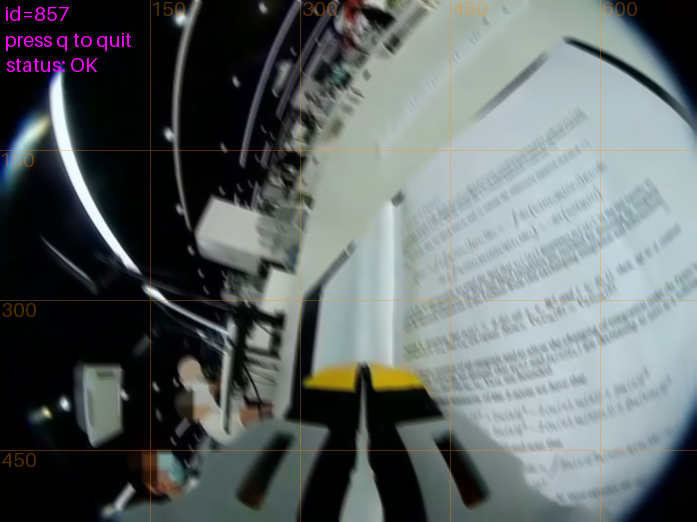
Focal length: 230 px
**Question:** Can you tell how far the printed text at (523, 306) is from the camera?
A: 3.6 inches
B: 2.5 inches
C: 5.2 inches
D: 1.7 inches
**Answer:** B

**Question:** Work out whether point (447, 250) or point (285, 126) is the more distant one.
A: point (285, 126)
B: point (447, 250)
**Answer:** A

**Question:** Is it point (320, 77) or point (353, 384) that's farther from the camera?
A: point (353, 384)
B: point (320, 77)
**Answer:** B

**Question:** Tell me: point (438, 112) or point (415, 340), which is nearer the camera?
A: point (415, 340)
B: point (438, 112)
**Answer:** A

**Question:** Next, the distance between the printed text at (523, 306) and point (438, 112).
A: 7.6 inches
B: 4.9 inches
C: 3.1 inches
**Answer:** A

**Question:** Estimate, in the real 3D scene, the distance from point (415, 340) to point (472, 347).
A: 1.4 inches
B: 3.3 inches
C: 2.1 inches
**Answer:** A

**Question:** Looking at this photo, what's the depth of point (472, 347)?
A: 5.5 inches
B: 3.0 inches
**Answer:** B

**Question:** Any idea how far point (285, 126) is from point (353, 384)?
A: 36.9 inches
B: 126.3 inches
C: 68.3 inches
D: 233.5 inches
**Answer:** D

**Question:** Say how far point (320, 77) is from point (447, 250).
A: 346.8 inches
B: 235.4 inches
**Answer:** B

